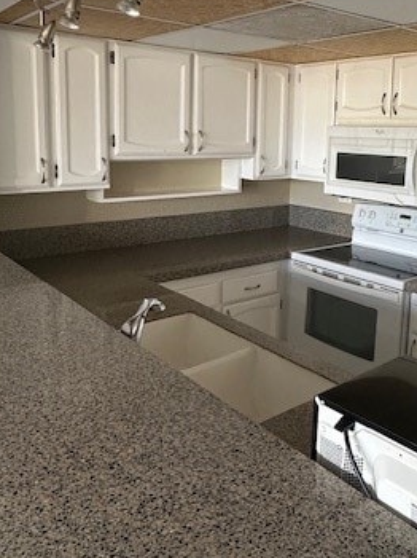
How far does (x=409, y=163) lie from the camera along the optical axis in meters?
2.50

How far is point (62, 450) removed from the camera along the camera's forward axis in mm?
961

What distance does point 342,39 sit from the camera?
7.37ft

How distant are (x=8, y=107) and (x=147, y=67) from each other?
0.73 metres

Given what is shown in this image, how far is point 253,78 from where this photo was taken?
116 inches

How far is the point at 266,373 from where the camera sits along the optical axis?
165cm

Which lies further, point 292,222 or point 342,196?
point 292,222

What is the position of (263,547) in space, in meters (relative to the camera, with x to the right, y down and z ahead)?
(0.08, 0.35, 0.74)

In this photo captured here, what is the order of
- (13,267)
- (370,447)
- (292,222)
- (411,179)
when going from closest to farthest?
1. (370,447)
2. (13,267)
3. (411,179)
4. (292,222)

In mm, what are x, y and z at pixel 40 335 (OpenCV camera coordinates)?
(-455, 144, 1453)

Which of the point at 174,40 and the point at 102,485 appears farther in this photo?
the point at 174,40

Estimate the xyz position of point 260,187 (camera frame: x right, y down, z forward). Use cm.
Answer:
(38, -68, 363)

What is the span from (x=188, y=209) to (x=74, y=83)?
121cm

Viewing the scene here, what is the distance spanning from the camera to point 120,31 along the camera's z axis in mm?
2254

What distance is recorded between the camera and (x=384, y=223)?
2969 mm

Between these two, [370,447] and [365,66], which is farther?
[365,66]

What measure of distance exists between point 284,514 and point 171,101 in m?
2.28

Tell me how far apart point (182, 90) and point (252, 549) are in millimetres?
2395

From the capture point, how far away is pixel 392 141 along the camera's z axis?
8.38ft

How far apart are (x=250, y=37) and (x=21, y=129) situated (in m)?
1.15

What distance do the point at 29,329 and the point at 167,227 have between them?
1.82 m

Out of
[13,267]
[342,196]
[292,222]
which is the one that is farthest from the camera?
[292,222]

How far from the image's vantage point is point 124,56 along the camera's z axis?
8.03 ft
